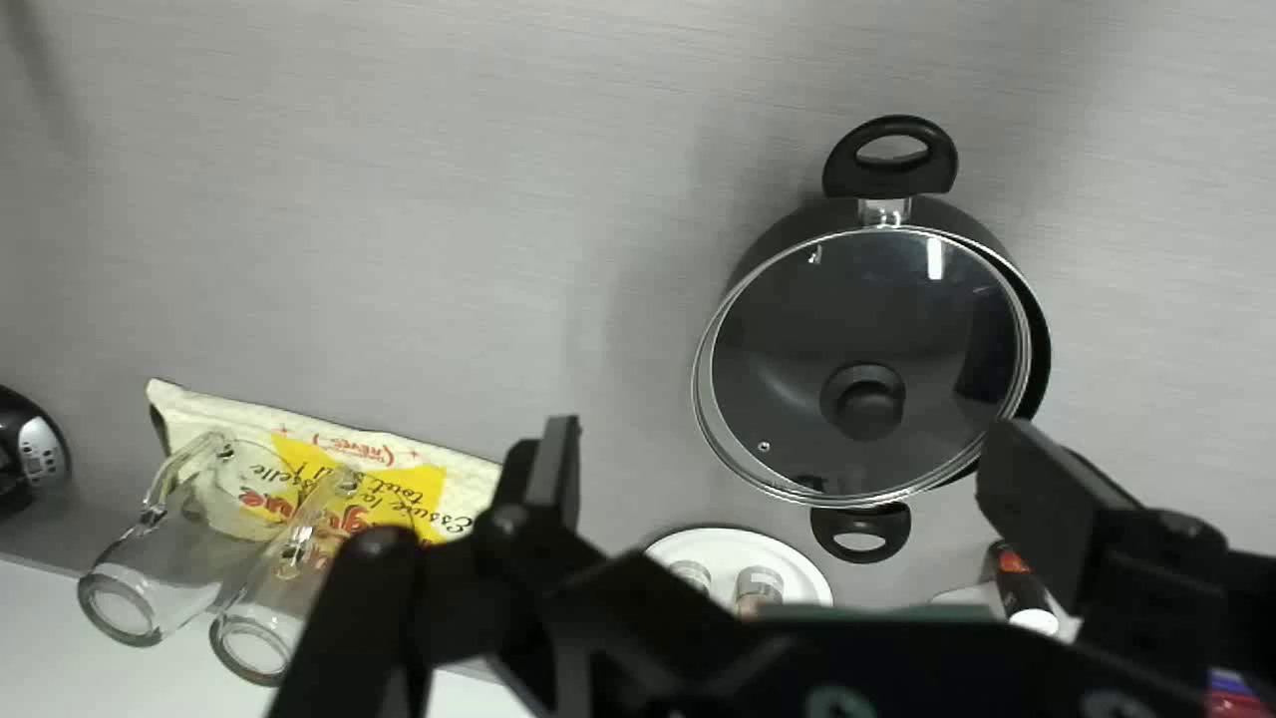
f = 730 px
If you read the photo like a line of English text, does the short black handle come after or before the middle?
[A] before
[B] after
Answer: [B]
Would the horizontal pixel coordinate of the centre be larger than that of the short black handle?
[A] yes
[B] no
Answer: [B]
